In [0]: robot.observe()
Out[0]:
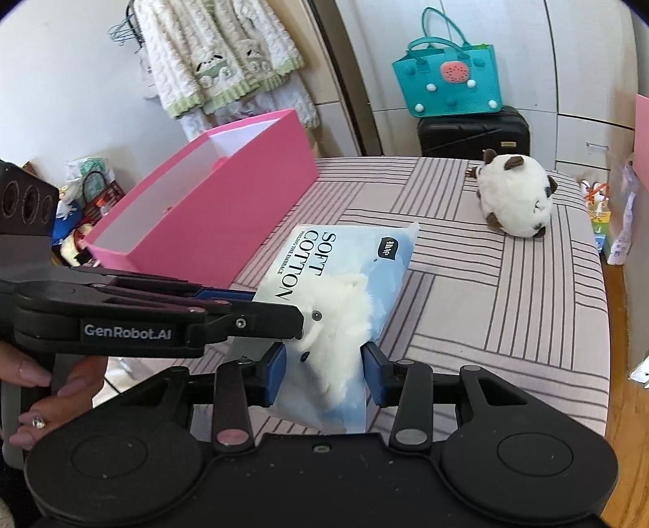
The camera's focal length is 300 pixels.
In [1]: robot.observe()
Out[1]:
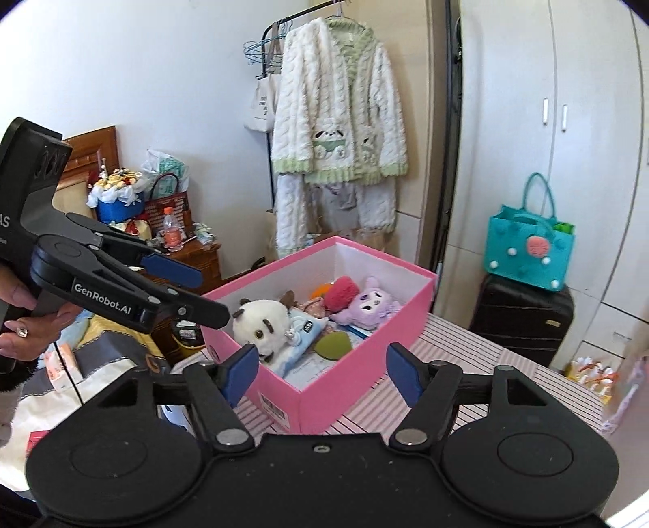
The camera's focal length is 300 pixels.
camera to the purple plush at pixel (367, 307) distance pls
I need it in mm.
462 millimeters
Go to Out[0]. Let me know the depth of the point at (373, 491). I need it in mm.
42 millimeters
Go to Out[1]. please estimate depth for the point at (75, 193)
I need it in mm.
873 millimeters
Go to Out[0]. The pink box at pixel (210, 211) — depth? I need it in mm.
275 millimeters
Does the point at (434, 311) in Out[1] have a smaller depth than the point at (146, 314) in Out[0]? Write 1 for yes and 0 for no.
0
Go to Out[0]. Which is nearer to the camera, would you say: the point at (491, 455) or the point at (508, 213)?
the point at (491, 455)
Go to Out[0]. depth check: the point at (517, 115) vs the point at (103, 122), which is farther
the point at (103, 122)
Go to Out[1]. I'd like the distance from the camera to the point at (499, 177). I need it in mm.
900 millimeters
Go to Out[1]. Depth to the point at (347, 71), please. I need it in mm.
893 millimeters
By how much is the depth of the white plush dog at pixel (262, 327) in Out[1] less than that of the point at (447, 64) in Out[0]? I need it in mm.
237 millimeters
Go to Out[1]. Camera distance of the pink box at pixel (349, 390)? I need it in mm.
331 millimeters
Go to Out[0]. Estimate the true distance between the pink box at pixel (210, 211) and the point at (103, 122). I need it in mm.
1376 millimeters
